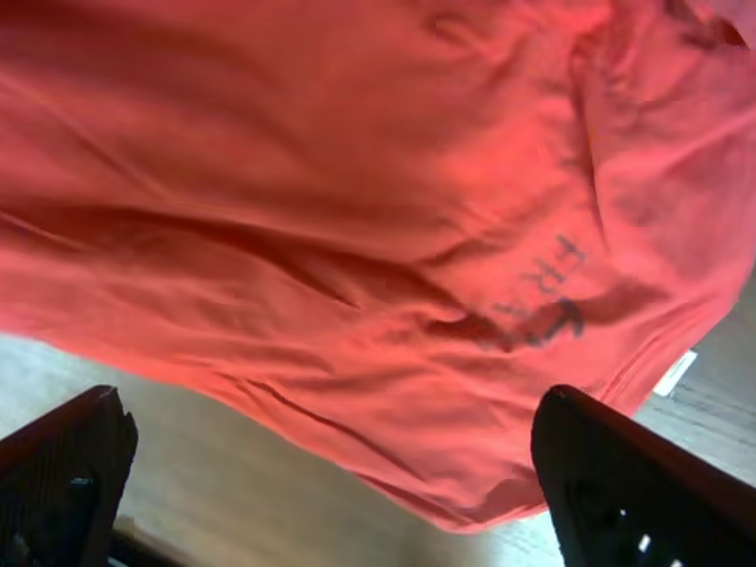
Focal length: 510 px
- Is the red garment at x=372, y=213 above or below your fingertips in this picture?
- Above.
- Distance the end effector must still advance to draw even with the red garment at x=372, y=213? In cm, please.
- 25.8 centimetres.
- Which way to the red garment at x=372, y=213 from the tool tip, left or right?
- Right.
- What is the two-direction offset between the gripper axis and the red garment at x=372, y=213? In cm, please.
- Right by 2.6 centimetres, then down by 2.9 centimetres.
